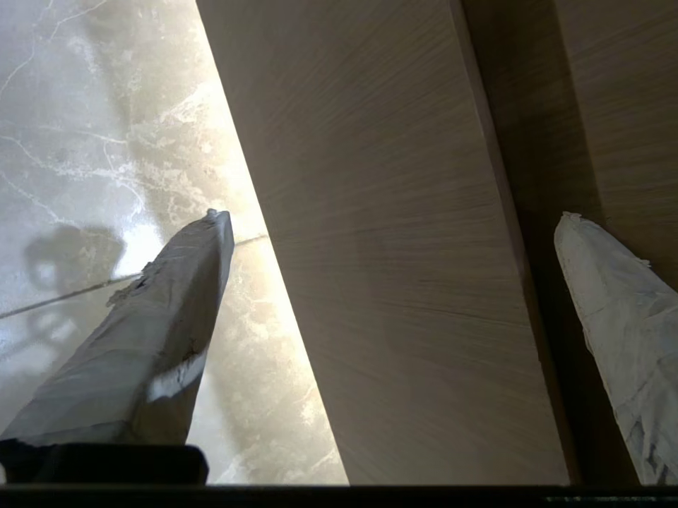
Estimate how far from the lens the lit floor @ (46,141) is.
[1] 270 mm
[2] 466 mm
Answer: 2
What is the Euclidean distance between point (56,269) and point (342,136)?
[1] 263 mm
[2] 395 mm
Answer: 2
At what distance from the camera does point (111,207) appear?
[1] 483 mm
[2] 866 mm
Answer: 1
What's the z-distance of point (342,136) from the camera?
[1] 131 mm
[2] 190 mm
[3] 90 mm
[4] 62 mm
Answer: 2
